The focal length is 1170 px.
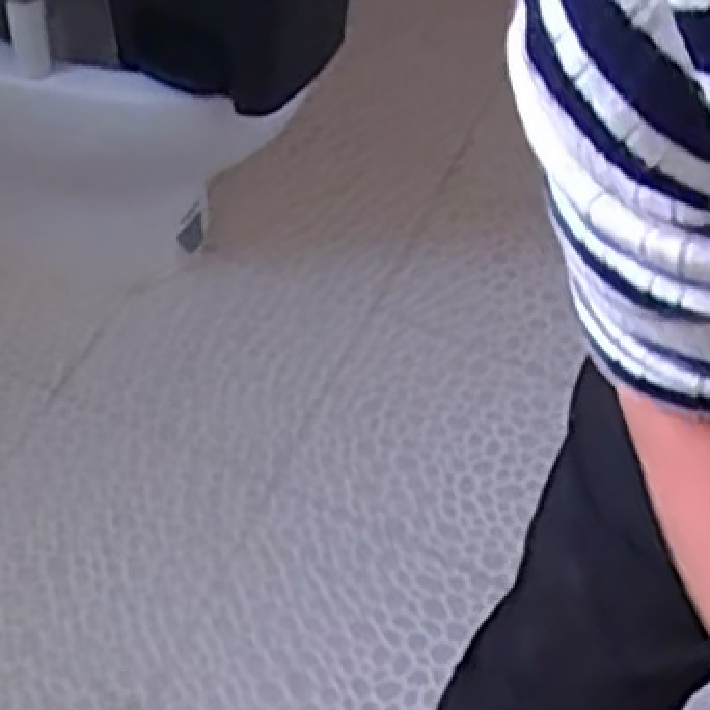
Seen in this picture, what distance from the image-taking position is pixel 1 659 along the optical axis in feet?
4.216

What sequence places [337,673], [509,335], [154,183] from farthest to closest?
[509,335] → [154,183] → [337,673]

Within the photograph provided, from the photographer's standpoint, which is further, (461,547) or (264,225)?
(264,225)

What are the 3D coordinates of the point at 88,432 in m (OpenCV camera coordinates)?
(-0.340, 0.099, 1.478)

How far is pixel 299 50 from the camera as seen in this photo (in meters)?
1.215

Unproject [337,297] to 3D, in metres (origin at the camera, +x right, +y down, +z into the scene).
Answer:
(-0.025, -0.080, 1.636)

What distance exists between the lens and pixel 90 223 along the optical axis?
1.462 m

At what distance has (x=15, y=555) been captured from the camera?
53.67 inches

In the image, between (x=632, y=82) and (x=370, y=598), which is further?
(x=370, y=598)

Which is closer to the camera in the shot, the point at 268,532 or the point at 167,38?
the point at 167,38

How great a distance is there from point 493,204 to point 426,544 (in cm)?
58.0

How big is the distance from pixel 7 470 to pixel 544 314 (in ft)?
2.438

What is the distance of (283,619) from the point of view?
1.317 metres

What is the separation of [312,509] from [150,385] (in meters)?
0.281

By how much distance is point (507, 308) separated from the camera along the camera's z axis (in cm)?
163.0

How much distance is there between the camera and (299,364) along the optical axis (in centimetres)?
156.0

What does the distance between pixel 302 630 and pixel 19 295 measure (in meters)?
0.567

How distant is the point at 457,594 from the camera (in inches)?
54.46

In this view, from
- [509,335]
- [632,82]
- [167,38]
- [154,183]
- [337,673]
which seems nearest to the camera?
[632,82]

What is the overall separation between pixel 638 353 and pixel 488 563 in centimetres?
103.4

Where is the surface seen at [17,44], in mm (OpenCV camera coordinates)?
(-360, -331, 1206)

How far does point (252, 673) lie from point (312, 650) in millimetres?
71

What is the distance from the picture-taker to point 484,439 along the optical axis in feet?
4.971
